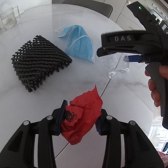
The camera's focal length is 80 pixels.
Query: Depth of pixel (67, 115) from the viewer? (in inches) Return JSON.
Result: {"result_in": 3.3}
Query: closer to camera: pixel (20, 71) or pixel (131, 57)? Return JSON.
Result: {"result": "pixel (20, 71)"}
Query: Which is farther away in this picture, pixel (22, 120) or pixel (118, 125)? Return JSON.
Result: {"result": "pixel (22, 120)"}
Query: So how far away from us is pixel (48, 46) in this picture? (in inches) Return JSON.
Result: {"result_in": 6.0}
Query: Distance of pixel (25, 98) from the lens? (in inches) Return JSON.
Result: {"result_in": 5.3}
Query: how far away is pixel (25, 98) from pixel (22, 120)
(in inches) Return JSON.
Result: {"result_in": 2.0}
